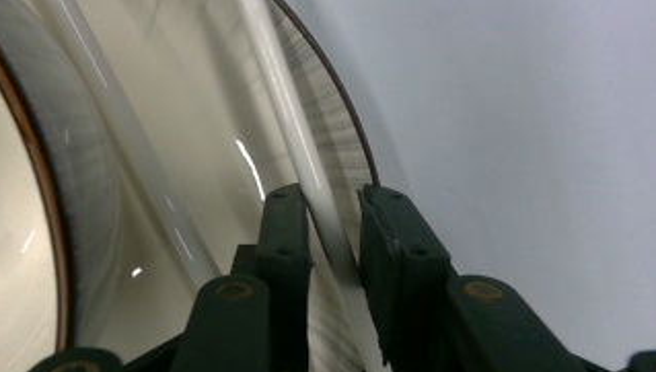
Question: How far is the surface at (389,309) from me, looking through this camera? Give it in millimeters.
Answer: Approx. 75 mm

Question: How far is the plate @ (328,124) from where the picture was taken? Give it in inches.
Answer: Approx. 4.0 in

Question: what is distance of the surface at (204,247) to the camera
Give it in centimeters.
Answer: Approx. 10.8 cm

